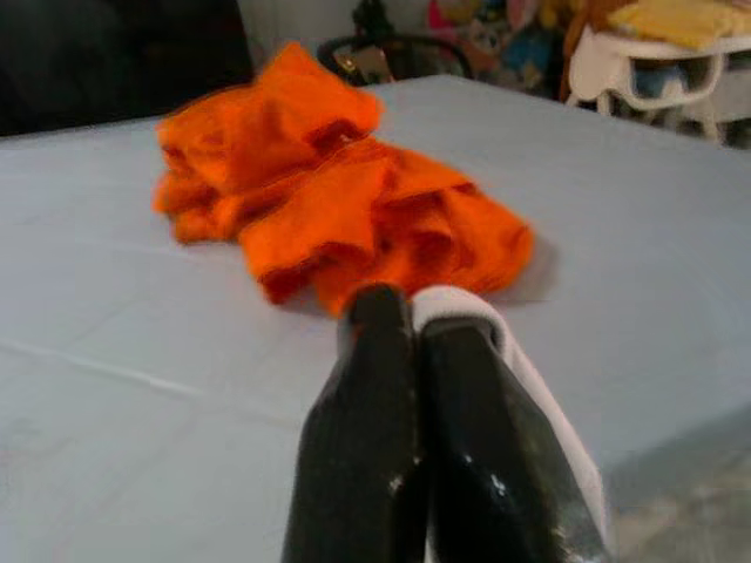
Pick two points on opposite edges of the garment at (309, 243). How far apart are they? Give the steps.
Physical size ~ 12.6 cm
Edge pixels: (271, 300), (378, 142)
Size in the image = sqrt((378 - 271)**2 + (300 - 142)**2) = 191 px
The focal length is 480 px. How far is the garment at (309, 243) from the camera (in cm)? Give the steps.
Depth = focal length * physical size / size in the image = 480 * 12.6 / 191 = 31.7 cm
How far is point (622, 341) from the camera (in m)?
0.24
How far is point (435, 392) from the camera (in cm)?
6.5
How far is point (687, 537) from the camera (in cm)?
86.8
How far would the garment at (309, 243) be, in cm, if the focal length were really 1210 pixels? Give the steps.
Depth = focal length * physical size / size in the image = 1210 * 12.6 / 191 = 79.8 cm
